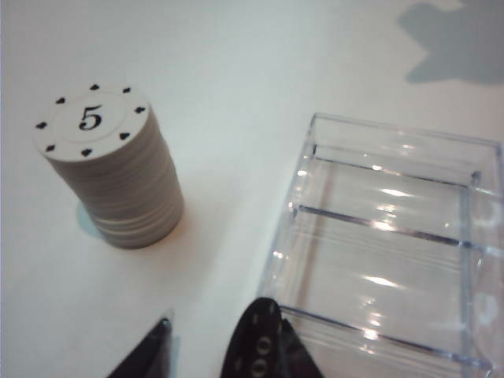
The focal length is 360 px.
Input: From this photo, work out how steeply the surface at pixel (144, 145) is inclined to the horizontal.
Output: about 89°
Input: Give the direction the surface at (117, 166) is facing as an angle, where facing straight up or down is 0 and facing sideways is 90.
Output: about 90°
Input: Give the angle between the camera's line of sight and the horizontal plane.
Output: about 55°
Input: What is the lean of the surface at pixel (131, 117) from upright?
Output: about 88°
